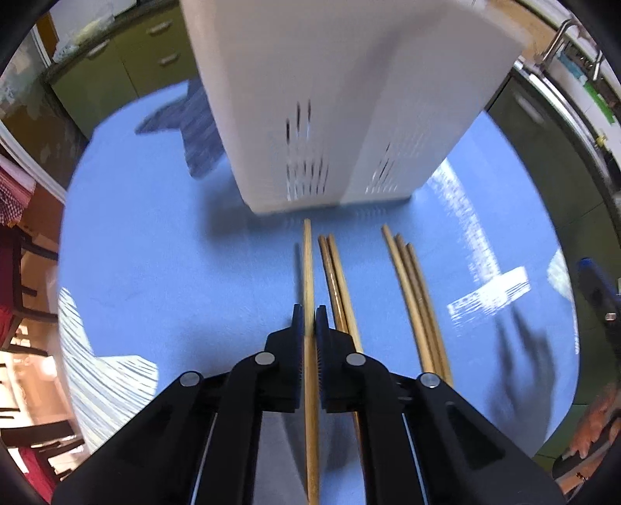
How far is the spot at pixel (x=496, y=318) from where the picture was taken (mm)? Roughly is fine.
155

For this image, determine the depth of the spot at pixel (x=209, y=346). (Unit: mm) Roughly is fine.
140

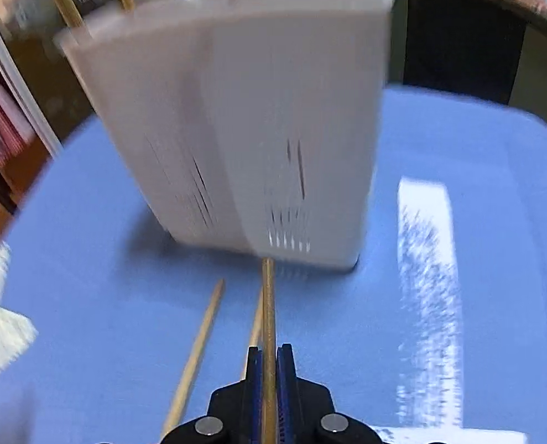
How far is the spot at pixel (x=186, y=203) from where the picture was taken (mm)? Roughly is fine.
194

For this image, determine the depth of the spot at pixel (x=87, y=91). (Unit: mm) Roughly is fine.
139

